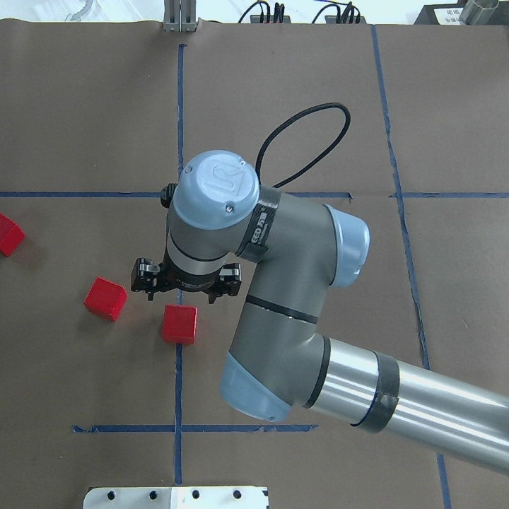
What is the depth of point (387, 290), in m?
0.838
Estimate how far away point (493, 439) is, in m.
0.458
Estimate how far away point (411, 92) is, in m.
0.981
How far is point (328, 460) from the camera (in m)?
0.740
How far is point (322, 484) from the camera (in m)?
0.731
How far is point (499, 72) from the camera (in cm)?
99.7
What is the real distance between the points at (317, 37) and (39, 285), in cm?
74.9
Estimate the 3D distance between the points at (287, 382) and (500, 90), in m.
0.862
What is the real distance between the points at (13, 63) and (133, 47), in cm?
24.4
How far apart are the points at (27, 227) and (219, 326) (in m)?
0.378
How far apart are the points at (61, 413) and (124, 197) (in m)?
0.380
